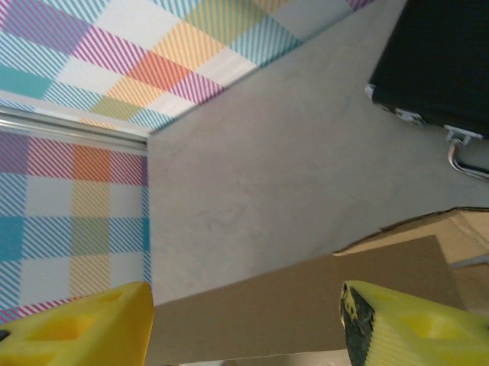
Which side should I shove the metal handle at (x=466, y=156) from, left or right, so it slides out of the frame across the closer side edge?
left

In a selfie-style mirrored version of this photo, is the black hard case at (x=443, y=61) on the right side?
no

